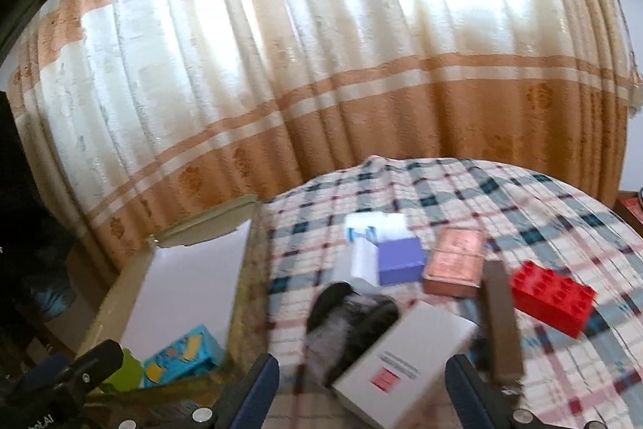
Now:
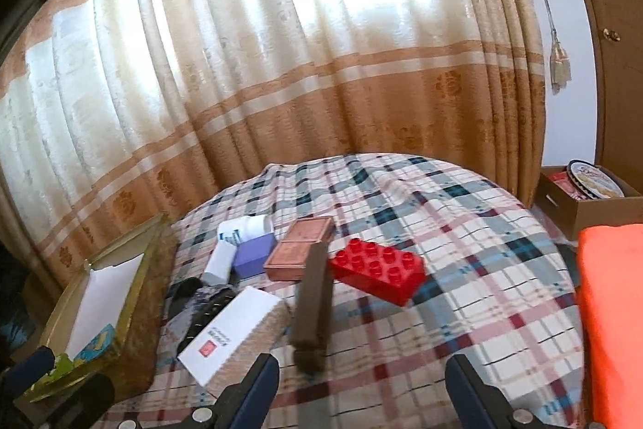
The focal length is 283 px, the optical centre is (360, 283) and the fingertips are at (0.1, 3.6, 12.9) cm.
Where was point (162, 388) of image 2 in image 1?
[286, 414]
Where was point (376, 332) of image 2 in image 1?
[560, 365]
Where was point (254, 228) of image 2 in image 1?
[393, 228]
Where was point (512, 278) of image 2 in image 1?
out of view
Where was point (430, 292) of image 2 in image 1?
[598, 326]
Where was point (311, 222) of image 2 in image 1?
[462, 232]
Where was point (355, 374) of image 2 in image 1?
[551, 409]
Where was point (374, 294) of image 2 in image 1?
[548, 323]
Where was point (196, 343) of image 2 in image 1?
[362, 369]
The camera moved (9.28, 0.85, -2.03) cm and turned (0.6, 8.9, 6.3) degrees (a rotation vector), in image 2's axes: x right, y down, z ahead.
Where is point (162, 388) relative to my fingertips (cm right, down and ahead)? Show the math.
Match in image 1: (286, 414)
Lens distortion: too large to triangulate
Estimated depth ≈ 17.0 cm
Right of the camera ≈ -15.4 cm
Down from the camera ≈ 8.2 cm
From the fingertips = (right, down, depth) − fingertips = (-15.4, 8.2, 17.0) − (0.1, 3.6, 12.9) = (-15.5, 4.6, 4.1) cm
Between the fingers? no
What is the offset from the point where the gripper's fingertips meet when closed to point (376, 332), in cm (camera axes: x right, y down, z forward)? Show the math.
Match in image 1: (560, 365)
Lens distortion: too large to triangulate
Estimated depth ≈ 16.9 cm
Right of the camera = (x − centre x) × depth / focal length = (376 − 360) × 16.9 / 283 = 1.0 cm
Down from the camera = (y − centre y) × depth / focal length = (332 − 283) × 16.9 / 283 = 2.9 cm
From the fingertips = (right, down, depth) − fingertips = (1.0, 2.9, 16.9) − (0.1, 3.6, 12.9) = (0.9, -0.7, 4.0) cm
Between the fingers? no
